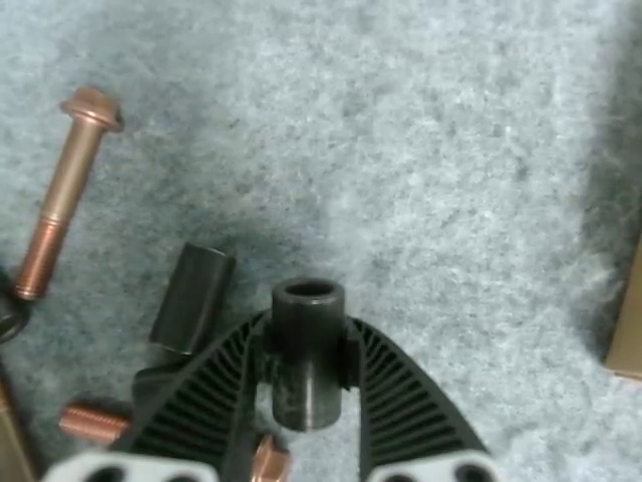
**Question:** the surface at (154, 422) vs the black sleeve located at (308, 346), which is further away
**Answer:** The black sleeve located at (308, 346).

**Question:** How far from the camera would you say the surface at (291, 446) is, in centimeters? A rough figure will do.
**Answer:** Around 14 cm.

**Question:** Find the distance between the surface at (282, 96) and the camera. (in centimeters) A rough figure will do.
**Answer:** Around 17 cm.

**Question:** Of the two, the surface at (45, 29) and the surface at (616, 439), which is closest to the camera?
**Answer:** The surface at (616, 439).

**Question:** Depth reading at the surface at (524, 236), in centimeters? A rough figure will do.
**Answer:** Around 15 cm.

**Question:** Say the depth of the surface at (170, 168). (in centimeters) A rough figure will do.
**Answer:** Around 16 cm.

